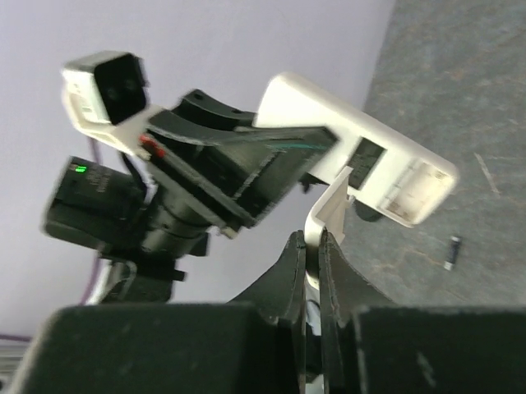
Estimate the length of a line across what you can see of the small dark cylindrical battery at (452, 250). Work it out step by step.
Physical size ≈ 4.5 cm
Opposite edges: (448, 269), (457, 235)
Apparent size = √((457 - 448)² + (269 - 235)²) = 35 px
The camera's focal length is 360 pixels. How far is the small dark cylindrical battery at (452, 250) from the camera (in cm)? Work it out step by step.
Depth = focal length × physical size / apparent size = 360 × 4.5 / 35 = 46.3 cm
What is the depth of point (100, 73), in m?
0.22
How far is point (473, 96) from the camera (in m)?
0.47
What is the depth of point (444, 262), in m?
0.46
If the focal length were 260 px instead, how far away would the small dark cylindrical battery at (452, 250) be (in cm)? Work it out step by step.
Depth = focal length × physical size / apparent size = 260 × 4.5 / 35 = 33.4 cm
